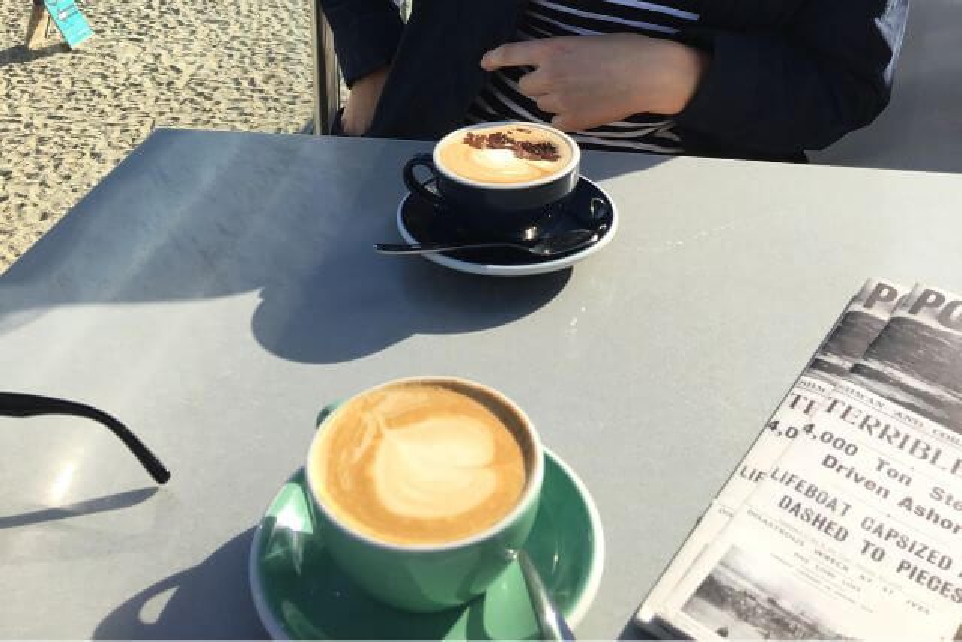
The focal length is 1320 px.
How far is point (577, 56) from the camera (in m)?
0.951
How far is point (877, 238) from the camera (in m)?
0.830
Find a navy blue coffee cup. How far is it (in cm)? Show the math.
Location: (493, 197)
Opposite edges: (408, 187), (567, 196)
Size in pixels = √((567 − 408)² + (196 − 187)²) = 159 px
Physical size ≈ 9.5 cm
Depth = focal length × physical size ÷ size in pixels = 1320 × 9.5 ÷ 159 = 78.9 cm
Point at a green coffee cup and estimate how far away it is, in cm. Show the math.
Location: (426, 561)
Opposite edges: (359, 585), (522, 411)
Size in pixels = √((522 − 359)² + (585 − 411)²) = 238 px
Physical size ≈ 10.2 cm
Depth = focal length × physical size ÷ size in pixels = 1320 × 10.2 ÷ 238 = 56.6 cm
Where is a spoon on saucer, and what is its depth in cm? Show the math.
Location: (525, 245)
Opposite edges: (376, 250), (597, 239)
Size in pixels = √((597 − 376)² + (250 − 239)²) = 221 px
Physical size ≈ 13.3 cm
Depth = focal length × physical size ÷ size in pixels = 1320 × 13.3 ÷ 221 = 79.4 cm
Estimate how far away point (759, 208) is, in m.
0.864
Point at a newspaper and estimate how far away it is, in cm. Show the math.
Location: (780, 432)
Opposite edges: (639, 624), (889, 281)
Size in pixels = √((889 − 639)² + (624 − 281)²) = 424 px
Physical size ≈ 22.7 cm
Depth = focal length × physical size ÷ size in pixels = 1320 × 22.7 ÷ 424 = 70.7 cm
